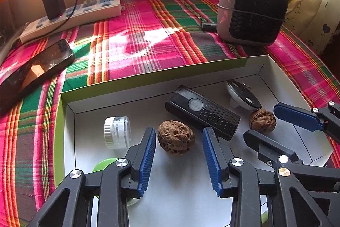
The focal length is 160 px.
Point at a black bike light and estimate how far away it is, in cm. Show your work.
Position in the image: (202, 115)
Edges: (171, 95), (235, 131)
Size in pixels = sqrt((235 - 171)**2 + (131 - 95)**2) = 73 px
Actual size ~ 6.4 cm
Depth = focal length * actual size / size in pixels = 160 * 6.4 / 73 = 14.0 cm
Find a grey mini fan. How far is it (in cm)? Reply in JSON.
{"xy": [253, 5], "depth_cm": 19.0}
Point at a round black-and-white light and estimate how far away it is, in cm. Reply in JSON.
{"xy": [242, 96], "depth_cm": 14.7}
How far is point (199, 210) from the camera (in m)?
0.10
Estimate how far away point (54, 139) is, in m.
0.09
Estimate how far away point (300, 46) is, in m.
0.30
